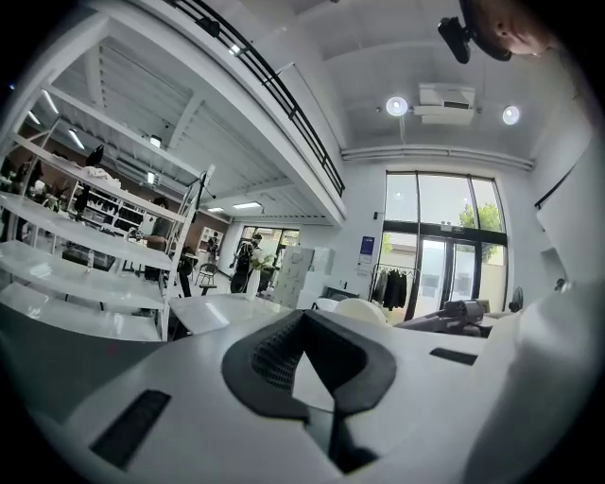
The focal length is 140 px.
**Question:** depth from camera for the point at (x=236, y=121)
**Answer:** 1.24 m

**Question:** Does the point at (x=325, y=177) lie beyond 4.8 m of the camera?
**Answer:** No

**Question:** depth of the point at (x=265, y=157)
**Answer:** 2.16 m

**Question:** Say the depth of the point at (x=278, y=301).
**Answer:** 3.62 m

**Question:** Please report the distance between the lens and the point at (x=239, y=233).
**Answer:** 5.62 m

**Question:** What's the z-distance of the point at (x=398, y=255) from the camera?
**Answer:** 3.09 m

**Question:** distance from camera to the point at (x=216, y=208)?
**Answer:** 4.84 m

